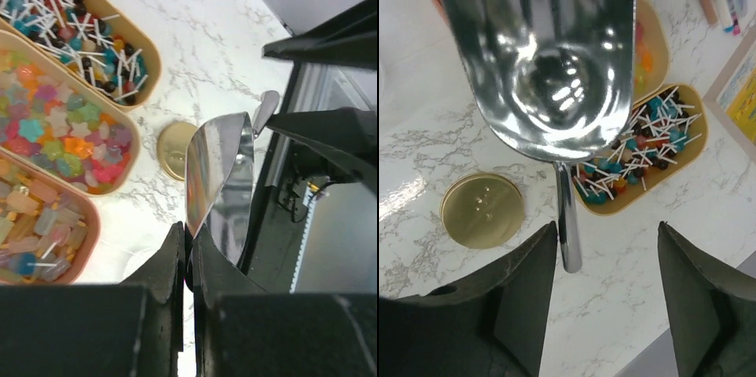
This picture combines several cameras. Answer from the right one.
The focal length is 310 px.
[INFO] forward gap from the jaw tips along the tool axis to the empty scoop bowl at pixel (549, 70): 2.2 cm
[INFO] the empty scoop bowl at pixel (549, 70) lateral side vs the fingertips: left
